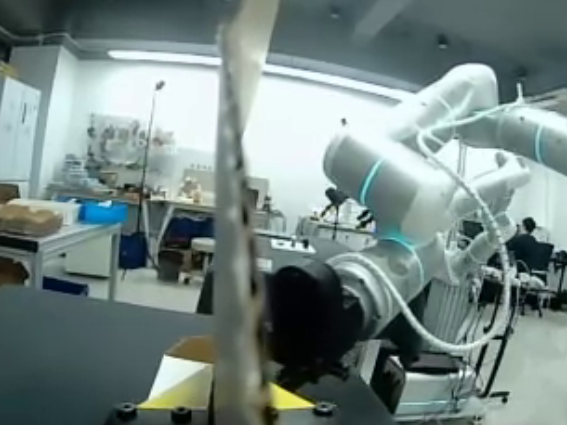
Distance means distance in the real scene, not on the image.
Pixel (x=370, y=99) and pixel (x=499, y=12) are 222 cm apart.
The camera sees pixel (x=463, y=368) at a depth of 164 cm.
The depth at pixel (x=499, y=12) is 328 cm.
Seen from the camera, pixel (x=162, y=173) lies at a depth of 461 cm.
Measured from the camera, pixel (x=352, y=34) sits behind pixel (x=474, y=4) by 89 cm.
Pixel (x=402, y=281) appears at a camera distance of 47 cm.
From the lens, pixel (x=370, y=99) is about 511 cm away.
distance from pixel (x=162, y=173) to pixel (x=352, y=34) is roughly 284 cm
